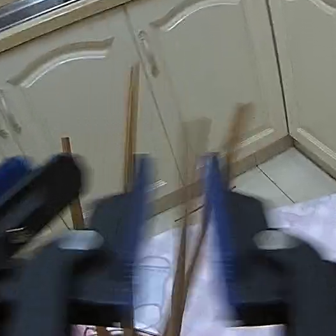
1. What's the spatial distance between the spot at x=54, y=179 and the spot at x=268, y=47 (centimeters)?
119.7 cm
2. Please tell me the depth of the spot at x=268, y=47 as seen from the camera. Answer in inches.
47.6 in
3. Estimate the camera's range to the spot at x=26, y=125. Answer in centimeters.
107.8 cm
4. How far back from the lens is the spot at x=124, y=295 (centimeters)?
7.3 cm
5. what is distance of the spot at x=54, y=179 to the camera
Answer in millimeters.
139 mm
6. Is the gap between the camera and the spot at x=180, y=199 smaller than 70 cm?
Nope
